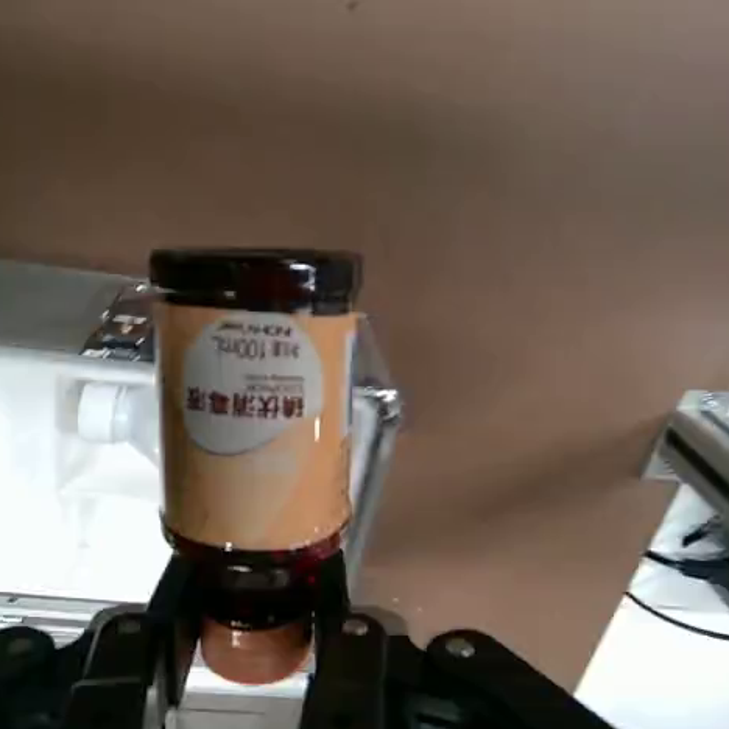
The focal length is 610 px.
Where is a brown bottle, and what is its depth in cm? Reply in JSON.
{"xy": [253, 323], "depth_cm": 10.8}
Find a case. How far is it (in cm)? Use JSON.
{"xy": [0, 514], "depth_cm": 32.1}
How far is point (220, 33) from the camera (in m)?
0.301
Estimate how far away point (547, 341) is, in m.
0.390
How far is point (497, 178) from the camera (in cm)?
34.1
